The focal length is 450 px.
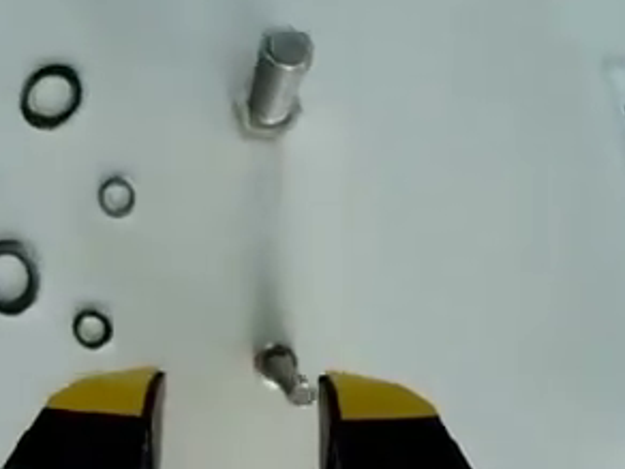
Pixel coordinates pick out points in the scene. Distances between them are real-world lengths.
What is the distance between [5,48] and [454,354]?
11.02 inches

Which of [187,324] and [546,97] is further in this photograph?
[546,97]

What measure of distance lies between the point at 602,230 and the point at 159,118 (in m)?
0.273

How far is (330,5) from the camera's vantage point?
22.2 cm

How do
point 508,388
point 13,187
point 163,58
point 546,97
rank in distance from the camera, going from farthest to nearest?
point 546,97 → point 508,388 → point 163,58 → point 13,187

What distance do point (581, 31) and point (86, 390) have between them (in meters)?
0.357

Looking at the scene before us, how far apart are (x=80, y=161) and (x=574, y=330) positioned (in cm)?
28.9

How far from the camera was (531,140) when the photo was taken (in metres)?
0.244

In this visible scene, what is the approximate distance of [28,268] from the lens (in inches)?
6.94

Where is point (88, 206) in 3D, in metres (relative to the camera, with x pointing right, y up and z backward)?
(-0.099, 0.011, -0.186)

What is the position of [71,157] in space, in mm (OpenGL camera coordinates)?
(-109, 34, -185)

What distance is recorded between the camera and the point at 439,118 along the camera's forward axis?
229 millimetres

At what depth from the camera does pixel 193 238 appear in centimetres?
19.6

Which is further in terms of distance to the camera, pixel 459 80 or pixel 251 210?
pixel 459 80

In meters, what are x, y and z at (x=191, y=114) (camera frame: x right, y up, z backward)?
(-0.055, 0.055, -0.200)

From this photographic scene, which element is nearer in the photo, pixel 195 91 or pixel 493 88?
pixel 195 91

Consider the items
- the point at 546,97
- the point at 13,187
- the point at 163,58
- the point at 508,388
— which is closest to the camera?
the point at 13,187

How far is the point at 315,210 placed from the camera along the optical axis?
0.209 meters

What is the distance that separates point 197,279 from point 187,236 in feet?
0.064

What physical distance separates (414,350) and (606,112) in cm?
21.5

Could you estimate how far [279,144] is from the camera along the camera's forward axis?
0.208m

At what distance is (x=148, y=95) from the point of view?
196 millimetres

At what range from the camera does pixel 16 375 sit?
0.171 metres
